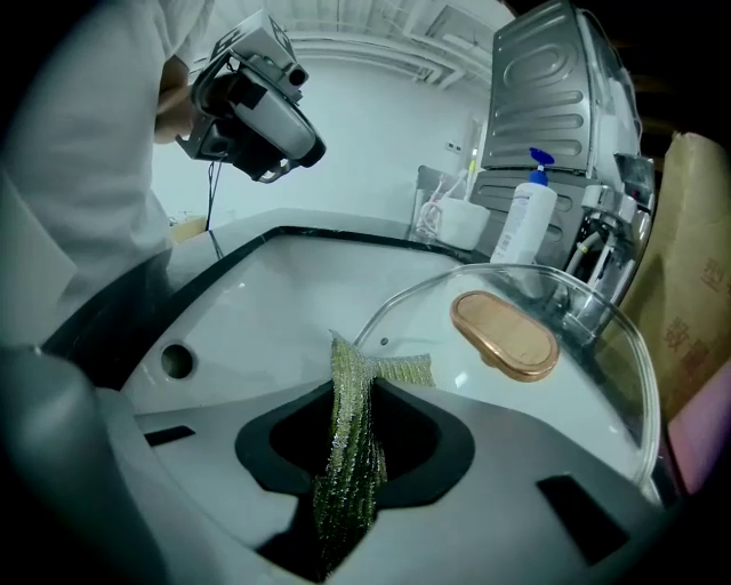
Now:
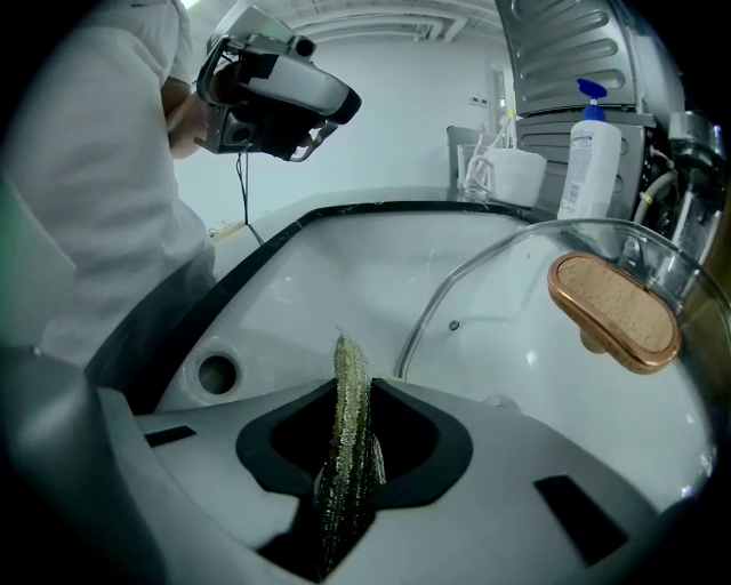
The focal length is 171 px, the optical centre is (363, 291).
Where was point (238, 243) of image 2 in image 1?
[205, 247]
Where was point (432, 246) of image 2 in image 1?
[377, 274]
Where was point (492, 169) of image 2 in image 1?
[441, 215]
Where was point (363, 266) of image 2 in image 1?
[314, 284]
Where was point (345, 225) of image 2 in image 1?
[304, 245]
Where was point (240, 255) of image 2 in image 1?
[208, 259]
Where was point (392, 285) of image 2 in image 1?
[337, 304]
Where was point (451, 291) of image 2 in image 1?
[388, 315]
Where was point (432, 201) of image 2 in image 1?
[382, 236]
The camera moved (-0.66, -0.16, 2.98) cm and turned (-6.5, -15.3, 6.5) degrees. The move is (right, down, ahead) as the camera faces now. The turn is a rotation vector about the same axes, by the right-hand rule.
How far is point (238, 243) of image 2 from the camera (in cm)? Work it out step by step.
Match in image 1: (205, 247)
Lens distortion: too large to triangulate
Depth by eye ≈ 13.4 cm
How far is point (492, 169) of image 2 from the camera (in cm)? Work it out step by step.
Match in image 1: (441, 215)
Lens distortion: too large to triangulate
Depth by eye ≈ 21.0 cm
